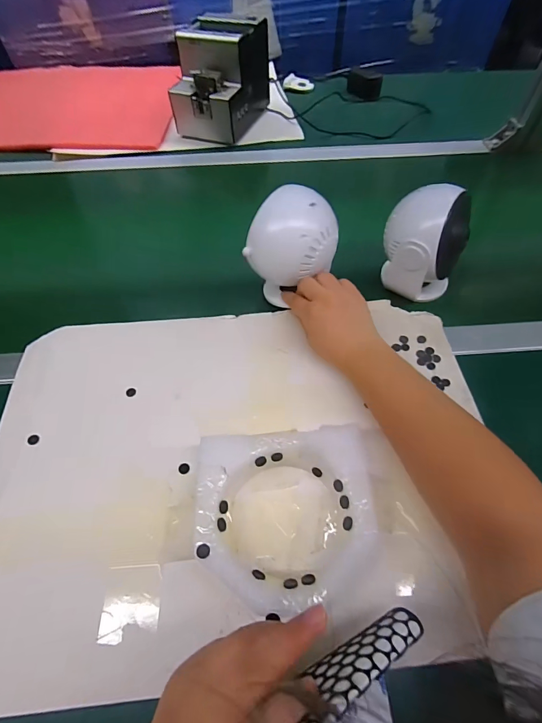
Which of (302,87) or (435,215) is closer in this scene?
(435,215)

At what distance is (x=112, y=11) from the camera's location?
32.63 inches

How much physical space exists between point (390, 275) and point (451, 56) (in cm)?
91.9

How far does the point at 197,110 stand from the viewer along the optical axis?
2.162 feet

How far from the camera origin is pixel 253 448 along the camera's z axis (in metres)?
0.313

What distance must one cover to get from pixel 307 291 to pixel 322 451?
17.5cm

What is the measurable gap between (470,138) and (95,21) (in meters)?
0.898

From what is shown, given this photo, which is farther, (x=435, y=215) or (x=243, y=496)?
(x=435, y=215)

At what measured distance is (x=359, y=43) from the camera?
92.3 cm

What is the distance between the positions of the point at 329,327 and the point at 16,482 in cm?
33.7

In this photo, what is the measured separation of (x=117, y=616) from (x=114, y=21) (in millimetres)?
1181

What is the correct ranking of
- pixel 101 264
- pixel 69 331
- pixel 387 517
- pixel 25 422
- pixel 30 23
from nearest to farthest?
pixel 387 517 < pixel 25 422 < pixel 69 331 < pixel 30 23 < pixel 101 264

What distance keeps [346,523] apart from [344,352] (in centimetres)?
15.7

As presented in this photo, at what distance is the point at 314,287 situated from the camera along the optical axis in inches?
15.33

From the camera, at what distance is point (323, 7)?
0.848 meters

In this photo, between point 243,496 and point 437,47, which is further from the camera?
point 437,47

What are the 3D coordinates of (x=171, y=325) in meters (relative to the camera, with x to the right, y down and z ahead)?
(-0.122, -0.044, 0.440)

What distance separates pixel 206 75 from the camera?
2.058 feet

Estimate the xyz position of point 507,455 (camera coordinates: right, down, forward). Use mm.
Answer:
(178, 70, 267)

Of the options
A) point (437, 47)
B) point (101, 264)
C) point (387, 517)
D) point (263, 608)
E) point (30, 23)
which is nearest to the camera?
point (263, 608)

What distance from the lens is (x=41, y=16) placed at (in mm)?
818

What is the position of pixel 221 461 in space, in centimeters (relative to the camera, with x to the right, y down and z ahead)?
(-4.3, 8.6, 30.6)

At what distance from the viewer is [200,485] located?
29.9 cm
